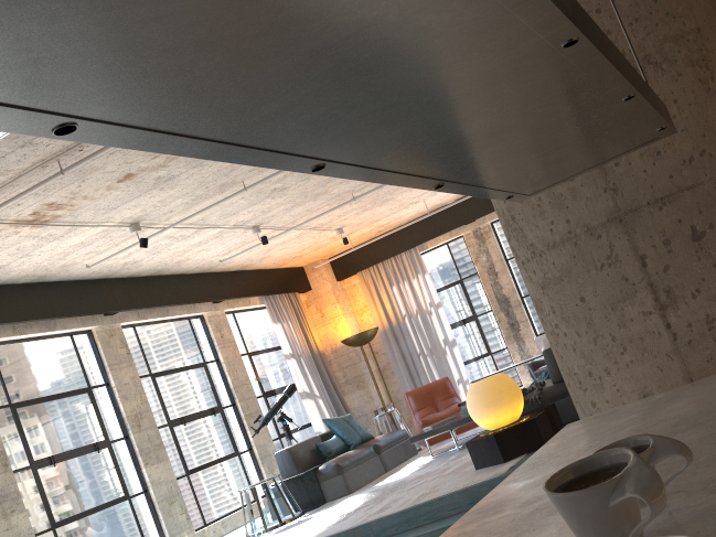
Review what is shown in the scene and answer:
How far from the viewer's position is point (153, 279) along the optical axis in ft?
39.6

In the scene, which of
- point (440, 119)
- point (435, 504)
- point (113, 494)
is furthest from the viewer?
point (113, 494)

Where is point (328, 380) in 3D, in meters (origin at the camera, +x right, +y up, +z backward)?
(-0.44, -1.70, -14.86)

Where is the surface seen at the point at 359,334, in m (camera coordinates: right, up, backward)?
(0.02, -0.99, -14.61)

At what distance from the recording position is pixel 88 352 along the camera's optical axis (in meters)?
11.0

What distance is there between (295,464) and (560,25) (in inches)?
377

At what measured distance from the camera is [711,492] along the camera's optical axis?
5.00ft

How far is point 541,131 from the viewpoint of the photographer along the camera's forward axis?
2.17 m

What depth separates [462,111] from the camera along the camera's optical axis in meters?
1.74

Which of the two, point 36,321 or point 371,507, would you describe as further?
point 36,321

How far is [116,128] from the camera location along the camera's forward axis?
120 cm

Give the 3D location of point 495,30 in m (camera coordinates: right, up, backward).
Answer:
(0.19, 0.33, -1.37)

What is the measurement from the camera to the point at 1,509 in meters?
9.02

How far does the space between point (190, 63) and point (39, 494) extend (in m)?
9.27

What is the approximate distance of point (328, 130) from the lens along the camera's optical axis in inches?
60.9

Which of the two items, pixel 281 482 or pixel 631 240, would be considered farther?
pixel 281 482

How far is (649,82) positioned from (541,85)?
1640 millimetres

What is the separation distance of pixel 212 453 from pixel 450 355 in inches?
177

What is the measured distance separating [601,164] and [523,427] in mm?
4804

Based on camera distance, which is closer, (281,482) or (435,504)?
(435,504)

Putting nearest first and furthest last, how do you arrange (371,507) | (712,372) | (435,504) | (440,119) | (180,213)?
1. (440,119)
2. (712,372)
3. (435,504)
4. (371,507)
5. (180,213)

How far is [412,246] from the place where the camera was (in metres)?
15.3

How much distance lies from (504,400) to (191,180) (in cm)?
338
